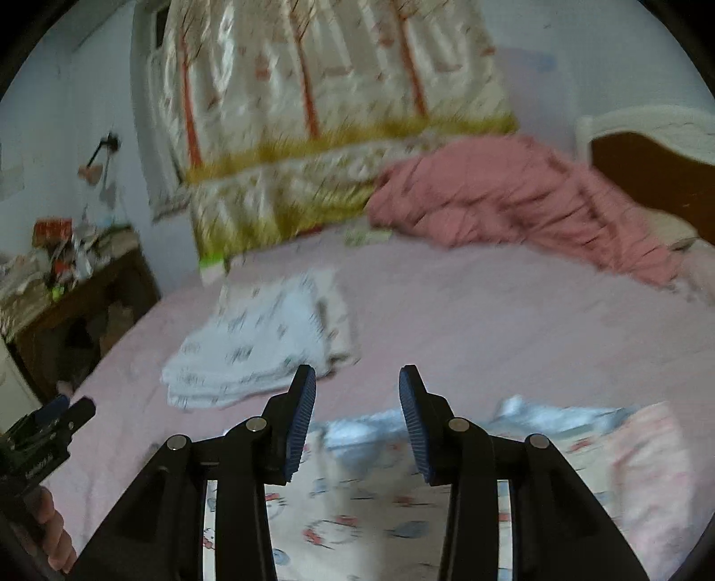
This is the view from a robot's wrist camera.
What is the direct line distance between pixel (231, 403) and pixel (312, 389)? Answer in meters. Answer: 0.322
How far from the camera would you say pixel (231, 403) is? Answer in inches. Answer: 14.2
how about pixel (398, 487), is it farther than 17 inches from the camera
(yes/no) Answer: no
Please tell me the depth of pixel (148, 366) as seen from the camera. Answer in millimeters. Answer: 475
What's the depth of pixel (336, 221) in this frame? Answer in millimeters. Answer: 1097
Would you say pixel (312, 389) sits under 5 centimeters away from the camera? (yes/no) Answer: no
